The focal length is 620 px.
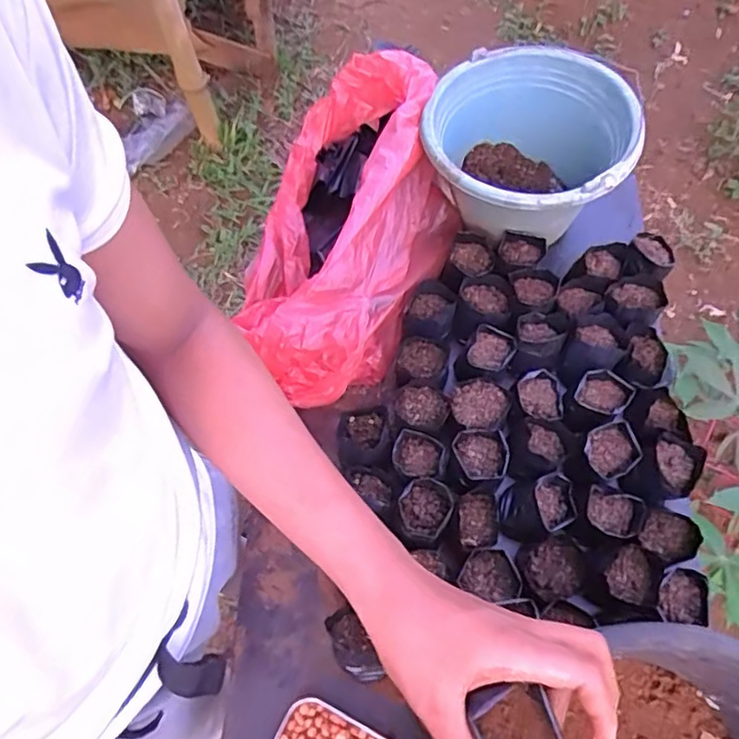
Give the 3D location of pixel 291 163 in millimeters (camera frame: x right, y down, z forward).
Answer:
(-100, -267, 797)

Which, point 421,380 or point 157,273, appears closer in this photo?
point 157,273

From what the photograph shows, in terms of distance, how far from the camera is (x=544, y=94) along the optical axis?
2.689ft

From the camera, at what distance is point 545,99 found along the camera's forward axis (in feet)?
2.699

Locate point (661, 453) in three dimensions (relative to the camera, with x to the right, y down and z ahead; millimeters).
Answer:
(322, 92, 679)

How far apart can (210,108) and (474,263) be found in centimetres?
133.8

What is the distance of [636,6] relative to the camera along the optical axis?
2.238 metres

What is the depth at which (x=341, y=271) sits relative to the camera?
65.9 centimetres

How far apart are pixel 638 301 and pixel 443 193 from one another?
10.95 inches

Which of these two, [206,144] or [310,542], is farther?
[206,144]

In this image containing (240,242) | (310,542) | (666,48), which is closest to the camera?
(310,542)

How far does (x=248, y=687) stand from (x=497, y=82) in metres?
0.789

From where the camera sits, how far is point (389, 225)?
74.4 centimetres

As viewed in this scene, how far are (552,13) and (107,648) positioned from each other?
2372 millimetres

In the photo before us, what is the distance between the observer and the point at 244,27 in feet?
6.908

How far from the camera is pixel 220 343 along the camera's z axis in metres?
0.411

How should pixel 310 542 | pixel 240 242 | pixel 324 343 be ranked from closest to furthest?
pixel 310 542, pixel 324 343, pixel 240 242

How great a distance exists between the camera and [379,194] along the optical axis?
2.244ft

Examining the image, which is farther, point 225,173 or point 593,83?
point 225,173

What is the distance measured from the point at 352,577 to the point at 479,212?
0.571 m

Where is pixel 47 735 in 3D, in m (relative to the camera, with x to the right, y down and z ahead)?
(-0.186, 0.211, 0.355)

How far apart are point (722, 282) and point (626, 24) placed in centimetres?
102.8

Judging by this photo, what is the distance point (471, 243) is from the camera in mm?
792
